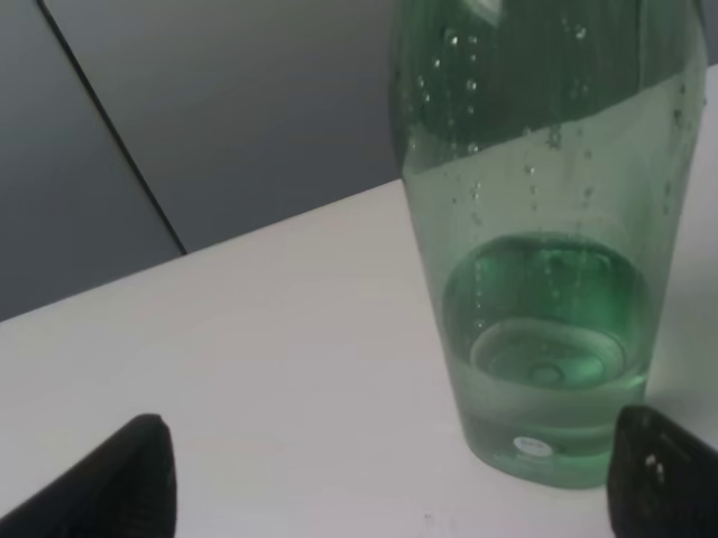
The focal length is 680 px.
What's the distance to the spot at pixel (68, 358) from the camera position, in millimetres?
327 millimetres

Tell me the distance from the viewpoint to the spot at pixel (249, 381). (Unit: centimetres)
29.6 centimetres

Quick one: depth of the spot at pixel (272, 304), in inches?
12.8 inches

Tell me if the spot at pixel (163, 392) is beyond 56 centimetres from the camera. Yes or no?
no

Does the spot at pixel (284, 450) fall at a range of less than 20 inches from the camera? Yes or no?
yes

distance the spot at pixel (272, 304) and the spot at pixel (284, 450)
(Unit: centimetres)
8.0 centimetres

